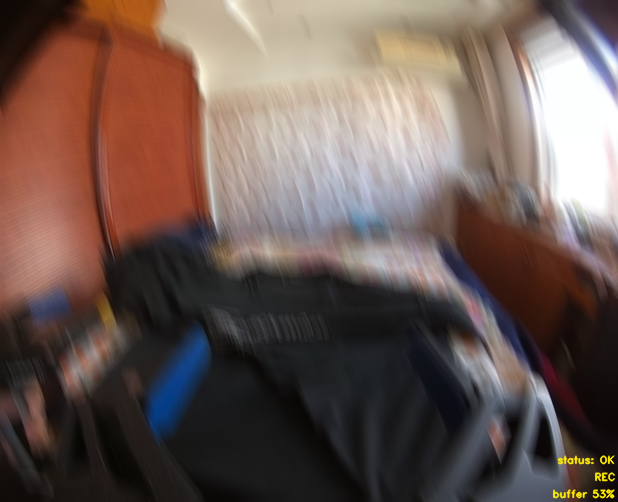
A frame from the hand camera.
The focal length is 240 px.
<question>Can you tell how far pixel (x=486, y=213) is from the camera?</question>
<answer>1.38 metres</answer>
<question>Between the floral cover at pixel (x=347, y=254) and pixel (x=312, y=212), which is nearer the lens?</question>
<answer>the floral cover at pixel (x=347, y=254)</answer>
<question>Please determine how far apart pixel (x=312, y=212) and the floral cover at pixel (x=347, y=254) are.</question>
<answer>0.95 metres</answer>
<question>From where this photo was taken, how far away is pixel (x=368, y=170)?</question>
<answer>1.93 metres</answer>
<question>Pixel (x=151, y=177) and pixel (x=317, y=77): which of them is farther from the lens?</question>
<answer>pixel (x=317, y=77)</answer>
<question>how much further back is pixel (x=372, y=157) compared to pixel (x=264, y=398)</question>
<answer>1.65 metres</answer>
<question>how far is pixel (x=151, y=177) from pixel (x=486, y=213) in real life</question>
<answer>2.10 metres</answer>
